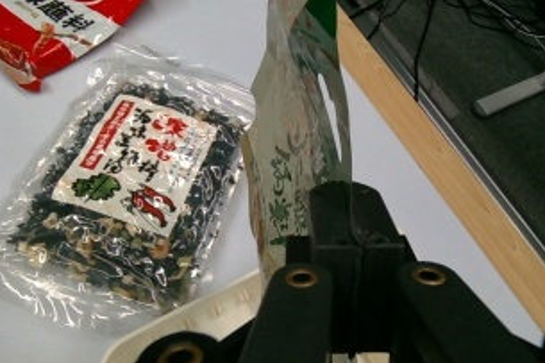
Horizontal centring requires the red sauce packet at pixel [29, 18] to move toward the right.
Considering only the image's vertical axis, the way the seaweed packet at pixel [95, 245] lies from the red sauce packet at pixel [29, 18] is down.
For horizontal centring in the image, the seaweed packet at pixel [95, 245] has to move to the right.
